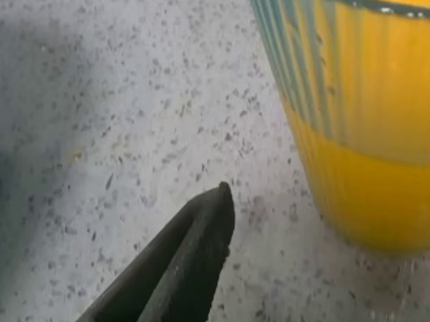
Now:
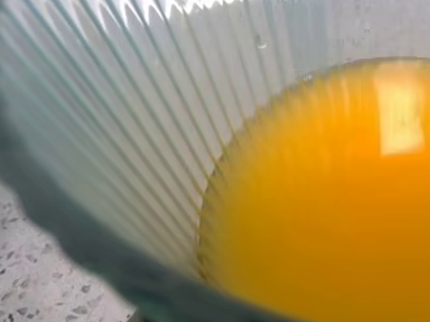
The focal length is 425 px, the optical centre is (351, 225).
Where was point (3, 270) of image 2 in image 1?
[109, 127]
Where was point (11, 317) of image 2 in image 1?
[120, 159]
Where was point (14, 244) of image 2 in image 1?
[114, 109]
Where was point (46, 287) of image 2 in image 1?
[143, 140]
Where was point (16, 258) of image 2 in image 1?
[117, 119]
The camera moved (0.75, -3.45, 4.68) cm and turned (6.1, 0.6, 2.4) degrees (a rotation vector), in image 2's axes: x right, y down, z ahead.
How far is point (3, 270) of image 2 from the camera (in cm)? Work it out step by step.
Same point in image 1: (109, 127)
Lens distortion: too large to triangulate
Depth by eye ≈ 14.3 cm
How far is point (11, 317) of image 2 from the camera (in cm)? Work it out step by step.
Same point in image 1: (120, 159)
Lens distortion: too large to triangulate
Depth by eye ≈ 13.4 cm
